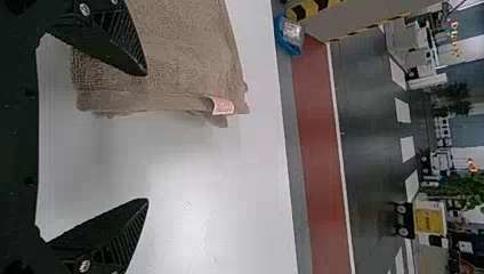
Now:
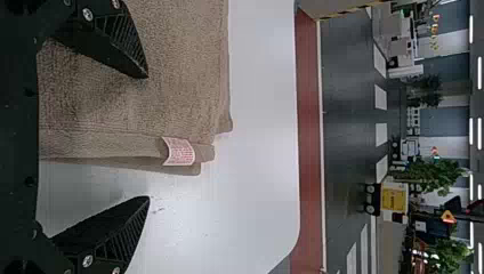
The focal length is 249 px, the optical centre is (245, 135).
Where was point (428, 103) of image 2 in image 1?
[457, 112]
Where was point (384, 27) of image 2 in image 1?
[398, 41]
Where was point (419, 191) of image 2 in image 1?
[459, 207]
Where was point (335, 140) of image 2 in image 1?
[356, 161]
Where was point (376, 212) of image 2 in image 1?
[410, 235]
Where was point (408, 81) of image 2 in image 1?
[431, 90]
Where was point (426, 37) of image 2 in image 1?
[446, 44]
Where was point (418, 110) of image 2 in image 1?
[446, 119]
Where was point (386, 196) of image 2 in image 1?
[420, 218]
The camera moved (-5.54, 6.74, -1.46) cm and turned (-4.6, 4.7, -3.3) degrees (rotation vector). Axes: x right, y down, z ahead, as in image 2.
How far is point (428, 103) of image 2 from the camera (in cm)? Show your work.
In image 1: (457, 112)
Lens distortion: small
Without the rotation = (457, 112) rotated by (4.6, -4.7, 3.3) degrees = (427, 105)
Parallax in y = 105 − 103 = 2 px, too small to triangulate
Estimated depth ≈ 1167.6 cm
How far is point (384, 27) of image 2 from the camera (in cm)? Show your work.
In image 1: (398, 41)
Lens distortion: small
Without the rotation = (398, 41) rotated by (4.6, -4.7, 3.3) degrees = (381, 31)
Parallax in y = 31 − 27 = 4 px, too small to triangulate
Estimated depth ≈ 561.4 cm
